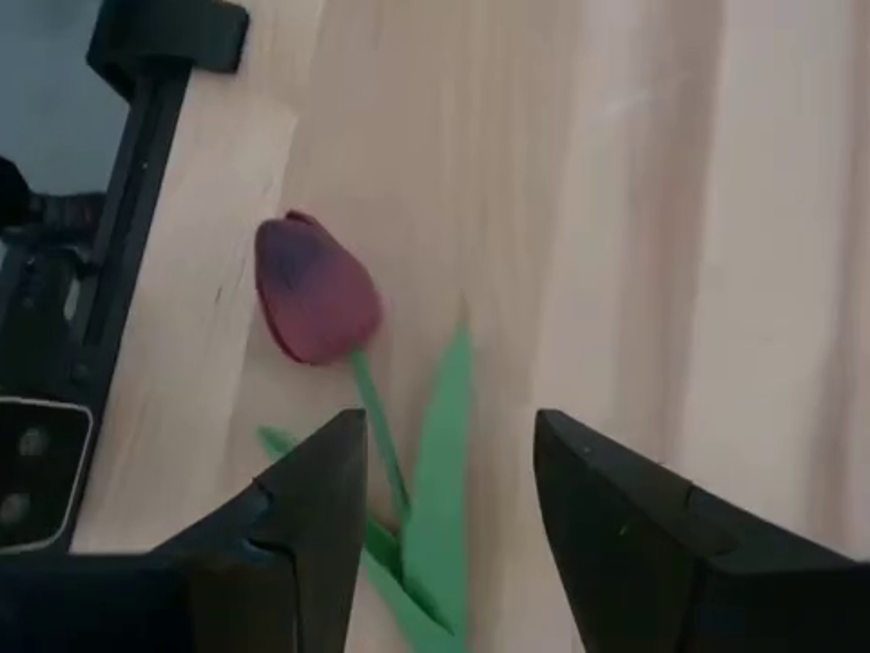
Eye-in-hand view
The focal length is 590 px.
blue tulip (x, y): not found
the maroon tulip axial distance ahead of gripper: 6 cm
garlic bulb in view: NO
